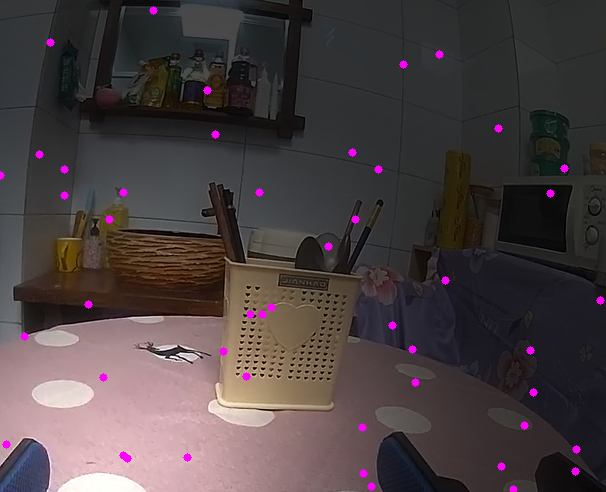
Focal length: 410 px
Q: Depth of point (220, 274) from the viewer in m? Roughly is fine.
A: I'd say 1.07 metres.
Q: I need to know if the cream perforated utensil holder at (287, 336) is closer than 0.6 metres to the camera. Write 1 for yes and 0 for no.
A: 1
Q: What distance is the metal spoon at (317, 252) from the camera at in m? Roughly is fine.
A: I'd say 0.47 metres.
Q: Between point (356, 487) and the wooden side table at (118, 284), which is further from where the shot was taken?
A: That would be the wooden side table at (118, 284).
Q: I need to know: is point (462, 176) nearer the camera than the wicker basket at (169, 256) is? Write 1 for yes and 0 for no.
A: 0
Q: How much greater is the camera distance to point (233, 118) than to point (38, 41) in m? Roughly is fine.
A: Just about 0.47 metres.
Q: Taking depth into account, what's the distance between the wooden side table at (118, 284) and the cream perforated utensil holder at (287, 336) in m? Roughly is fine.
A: They're about 0.75 metres apart.
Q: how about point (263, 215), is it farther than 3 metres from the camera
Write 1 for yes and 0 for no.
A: 0
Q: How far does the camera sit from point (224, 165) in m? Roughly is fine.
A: Roughly 1.41 metres.
